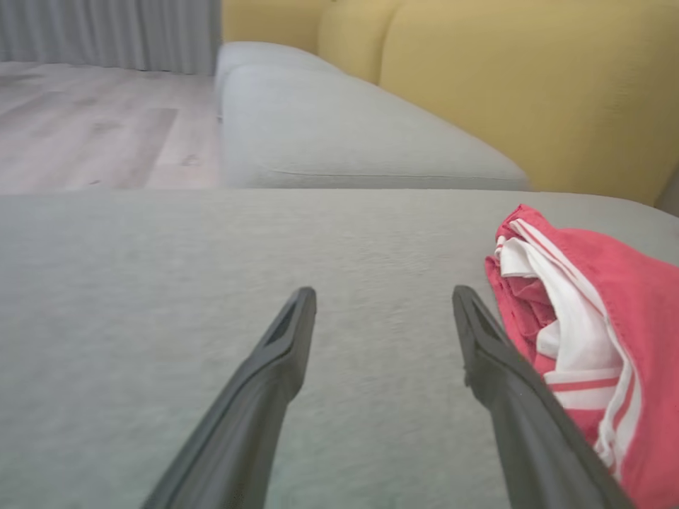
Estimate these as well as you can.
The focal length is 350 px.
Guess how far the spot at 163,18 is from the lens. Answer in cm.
I'd say 289.6 centimetres.
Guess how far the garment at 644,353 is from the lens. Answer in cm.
I'd say 13.9 centimetres.
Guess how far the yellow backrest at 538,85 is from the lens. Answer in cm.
I'd say 68.6 centimetres.
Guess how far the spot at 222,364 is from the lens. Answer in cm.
I'd say 15.7 centimetres.
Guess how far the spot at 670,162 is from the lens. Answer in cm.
I'd say 62.7 centimetres.
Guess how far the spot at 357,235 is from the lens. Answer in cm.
I'd say 26.2 centimetres.
